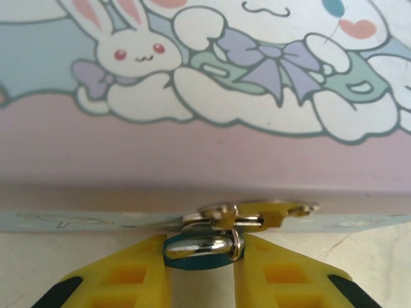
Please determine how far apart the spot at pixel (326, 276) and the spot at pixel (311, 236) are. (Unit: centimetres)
Approximately 6.5 cm.

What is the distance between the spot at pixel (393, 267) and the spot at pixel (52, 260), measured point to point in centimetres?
Just about 15.9 cm.

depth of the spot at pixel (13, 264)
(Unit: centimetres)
The spot at pixel (13, 264) sits about 9.8 cm away.

